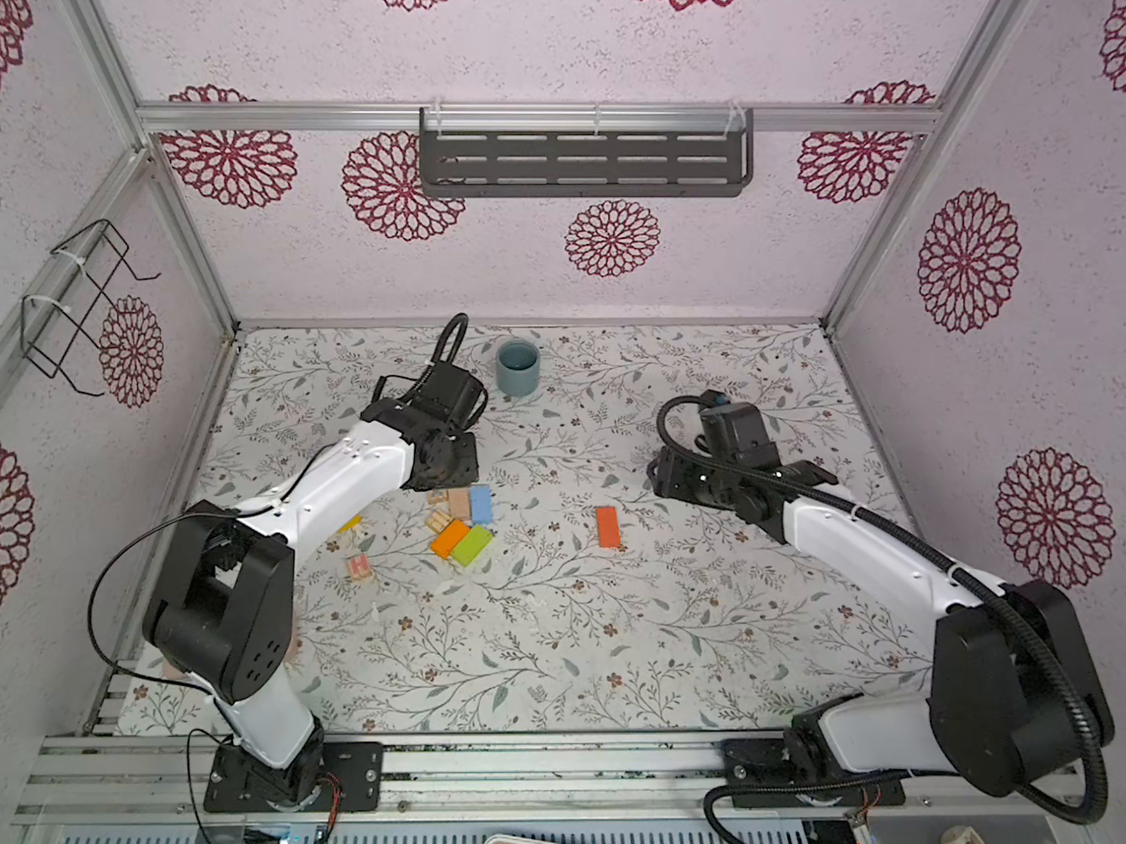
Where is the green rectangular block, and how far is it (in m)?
(468, 550), 0.936 m
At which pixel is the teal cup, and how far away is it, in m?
(517, 373), 1.104 m
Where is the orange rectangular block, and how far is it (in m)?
(454, 533), 0.956 m
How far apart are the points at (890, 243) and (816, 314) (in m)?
0.203
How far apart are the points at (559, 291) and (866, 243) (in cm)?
55.1
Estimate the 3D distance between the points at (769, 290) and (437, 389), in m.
0.811
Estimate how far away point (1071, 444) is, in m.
0.772
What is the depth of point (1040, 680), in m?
0.460
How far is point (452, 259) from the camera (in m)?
1.173
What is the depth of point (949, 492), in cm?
97.0
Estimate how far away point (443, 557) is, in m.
0.934
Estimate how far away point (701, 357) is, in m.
1.191
